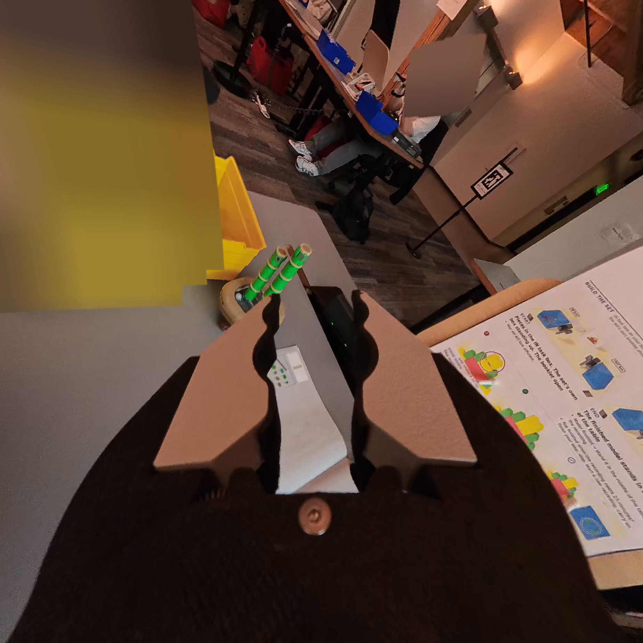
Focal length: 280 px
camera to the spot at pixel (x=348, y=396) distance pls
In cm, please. 50.8 centimeters
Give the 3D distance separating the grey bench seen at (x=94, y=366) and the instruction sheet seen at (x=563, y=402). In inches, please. 21.8 inches
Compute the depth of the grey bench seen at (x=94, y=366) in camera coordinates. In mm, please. 308 millimeters
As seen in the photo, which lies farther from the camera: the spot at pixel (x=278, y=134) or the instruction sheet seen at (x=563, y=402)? The spot at pixel (x=278, y=134)
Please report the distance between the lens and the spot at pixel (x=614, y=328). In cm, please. 33.4 centimeters
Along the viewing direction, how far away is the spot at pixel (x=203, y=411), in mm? 74 millimeters
